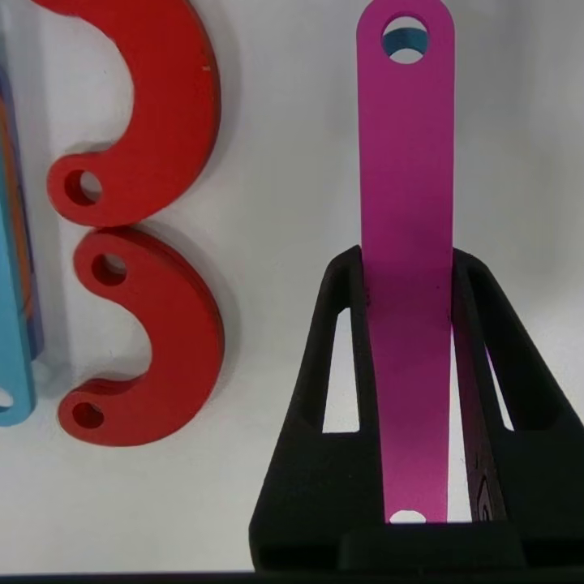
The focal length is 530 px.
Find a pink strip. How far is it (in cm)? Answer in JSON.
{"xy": [405, 96], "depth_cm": 10.3}
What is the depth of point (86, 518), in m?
0.19
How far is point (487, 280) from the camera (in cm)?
11.2
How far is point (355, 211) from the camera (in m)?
0.15
